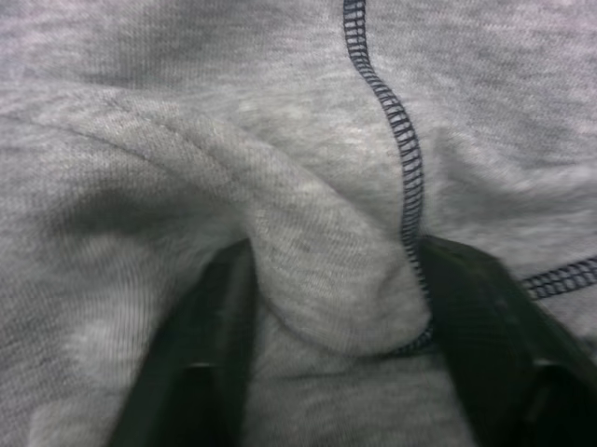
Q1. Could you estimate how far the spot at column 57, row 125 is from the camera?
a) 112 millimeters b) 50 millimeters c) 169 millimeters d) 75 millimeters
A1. d

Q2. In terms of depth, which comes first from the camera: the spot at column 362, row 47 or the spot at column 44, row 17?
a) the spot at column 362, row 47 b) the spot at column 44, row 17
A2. b

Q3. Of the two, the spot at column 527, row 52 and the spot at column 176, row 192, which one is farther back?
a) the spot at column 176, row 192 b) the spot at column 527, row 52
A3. b

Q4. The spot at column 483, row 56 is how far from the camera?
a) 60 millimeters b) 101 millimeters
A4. b

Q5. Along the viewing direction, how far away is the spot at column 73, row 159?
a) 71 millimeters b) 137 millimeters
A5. a

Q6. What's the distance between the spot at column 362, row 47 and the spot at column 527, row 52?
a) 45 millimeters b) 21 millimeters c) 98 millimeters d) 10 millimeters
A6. a

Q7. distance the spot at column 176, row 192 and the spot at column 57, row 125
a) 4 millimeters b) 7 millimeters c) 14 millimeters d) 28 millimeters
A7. d

